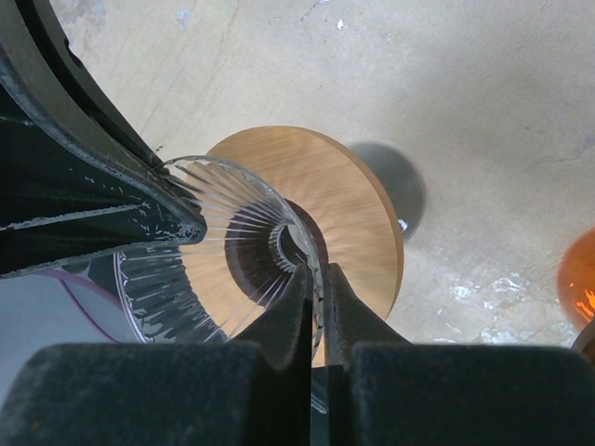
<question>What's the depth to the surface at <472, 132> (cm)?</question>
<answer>approx. 26.7cm</answer>
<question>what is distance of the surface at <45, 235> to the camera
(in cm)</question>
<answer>approx. 13.9cm</answer>
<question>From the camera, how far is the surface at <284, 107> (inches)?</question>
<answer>approx. 13.0in</answer>
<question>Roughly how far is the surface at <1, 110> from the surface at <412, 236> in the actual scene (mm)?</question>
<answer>approx. 260mm</answer>
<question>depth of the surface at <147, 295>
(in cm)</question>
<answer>approx. 19.5cm</answer>
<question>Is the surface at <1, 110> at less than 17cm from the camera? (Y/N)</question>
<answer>Y</answer>
